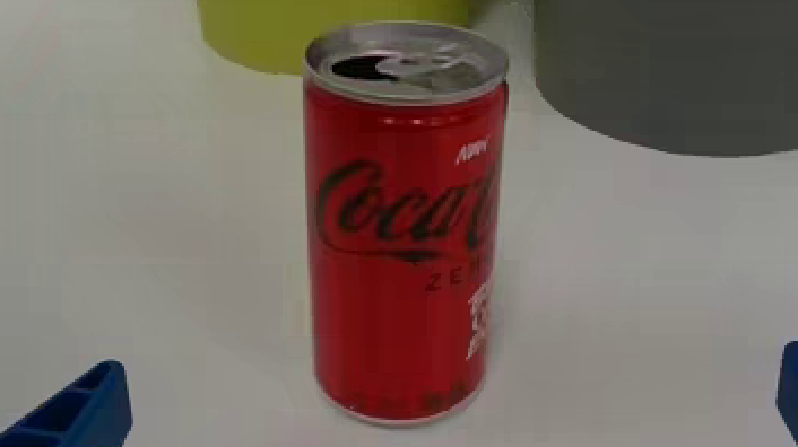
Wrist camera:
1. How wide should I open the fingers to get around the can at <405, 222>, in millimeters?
49 mm
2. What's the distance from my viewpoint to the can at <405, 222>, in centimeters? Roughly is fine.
22 cm
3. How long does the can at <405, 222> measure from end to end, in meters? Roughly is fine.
0.11 m
